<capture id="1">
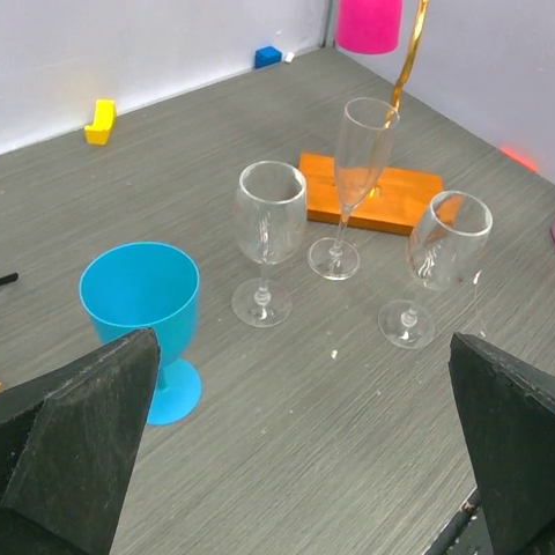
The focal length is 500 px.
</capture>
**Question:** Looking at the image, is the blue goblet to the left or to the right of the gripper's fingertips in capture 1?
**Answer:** Left

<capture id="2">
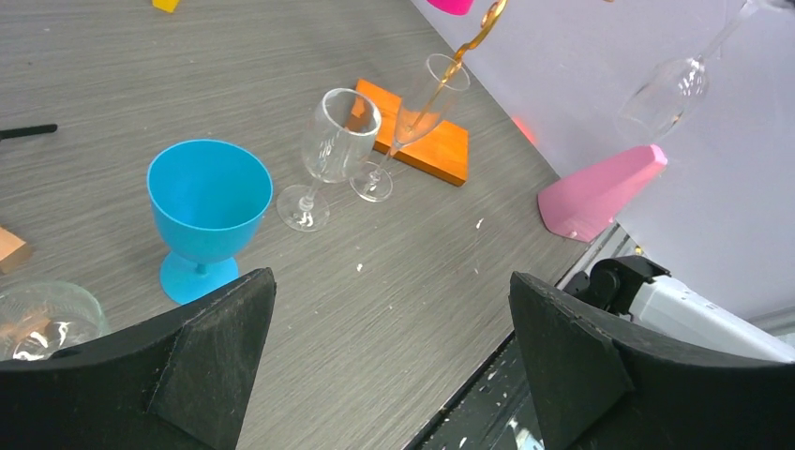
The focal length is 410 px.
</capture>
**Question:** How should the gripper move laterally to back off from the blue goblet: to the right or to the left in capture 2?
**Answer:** Right

